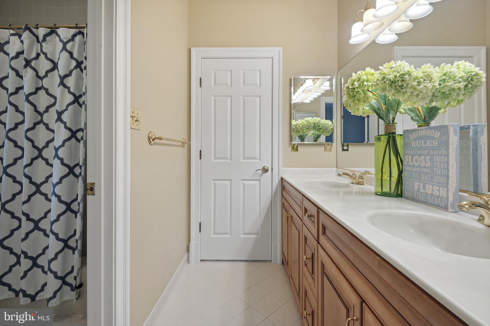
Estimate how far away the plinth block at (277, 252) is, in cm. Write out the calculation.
Opposite edges: (277, 242), (277, 263)
Physical span ≈ 21.5 cm
Span in the image = 263 - 242 = 21 px
Focal length ≈ 220 px
Distance = focal length × physical span / span in the image = 220 × 21.5 / 21 = 225.2 cm
